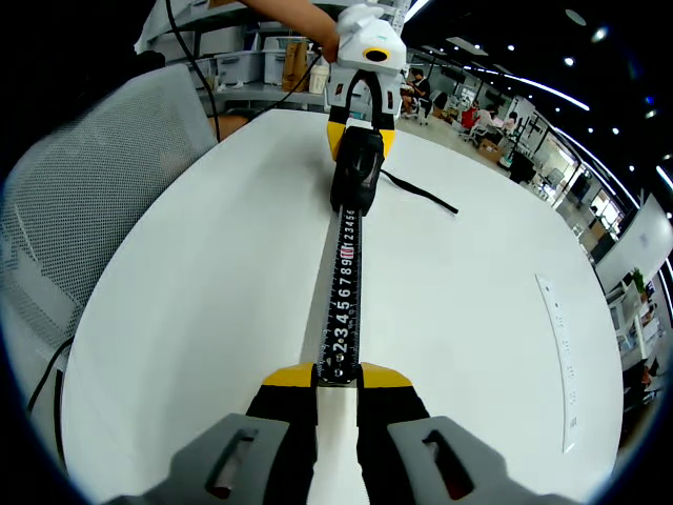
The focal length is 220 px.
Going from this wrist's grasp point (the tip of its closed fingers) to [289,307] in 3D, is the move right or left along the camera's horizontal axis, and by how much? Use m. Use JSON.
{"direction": "left", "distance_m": 0.043}

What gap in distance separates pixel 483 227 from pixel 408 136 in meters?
0.35

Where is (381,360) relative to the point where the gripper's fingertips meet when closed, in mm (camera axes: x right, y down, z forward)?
(25, 13, 24)

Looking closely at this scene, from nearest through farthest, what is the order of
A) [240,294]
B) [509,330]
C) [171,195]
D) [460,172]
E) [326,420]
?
1. [326,420]
2. [240,294]
3. [509,330]
4. [171,195]
5. [460,172]

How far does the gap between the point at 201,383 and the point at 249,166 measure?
0.27 metres

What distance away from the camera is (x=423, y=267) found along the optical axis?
0.21 meters

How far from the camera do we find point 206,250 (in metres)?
0.18

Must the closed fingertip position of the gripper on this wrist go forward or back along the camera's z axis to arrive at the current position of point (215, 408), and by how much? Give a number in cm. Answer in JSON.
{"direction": "back", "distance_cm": 2.2}

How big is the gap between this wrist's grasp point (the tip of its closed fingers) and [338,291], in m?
0.05

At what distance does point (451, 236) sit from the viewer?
0.851ft

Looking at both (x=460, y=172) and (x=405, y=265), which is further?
(x=460, y=172)

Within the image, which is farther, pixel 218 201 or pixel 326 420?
pixel 218 201

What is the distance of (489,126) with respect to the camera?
3.48 m

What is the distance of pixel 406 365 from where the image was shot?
0.491 ft

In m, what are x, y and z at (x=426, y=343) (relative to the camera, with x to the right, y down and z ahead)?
(0.070, 0.069, 0.164)

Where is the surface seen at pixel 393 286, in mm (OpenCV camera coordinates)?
(47, 25, 194)

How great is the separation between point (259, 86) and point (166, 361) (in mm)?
1318

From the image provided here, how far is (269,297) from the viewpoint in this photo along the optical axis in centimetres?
16.5

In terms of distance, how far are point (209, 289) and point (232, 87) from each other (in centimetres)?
130.9

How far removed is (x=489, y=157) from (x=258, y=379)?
516.8 cm

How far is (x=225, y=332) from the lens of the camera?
0.455 ft

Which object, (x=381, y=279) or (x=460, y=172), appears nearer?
(x=381, y=279)

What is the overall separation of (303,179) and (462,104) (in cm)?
595.7

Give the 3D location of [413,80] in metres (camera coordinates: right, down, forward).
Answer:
(1.417, -3.479, 3.114)

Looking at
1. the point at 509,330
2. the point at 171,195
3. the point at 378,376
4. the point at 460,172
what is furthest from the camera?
the point at 460,172

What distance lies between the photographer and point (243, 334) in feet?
0.47

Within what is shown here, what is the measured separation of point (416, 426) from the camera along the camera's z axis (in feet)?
0.17
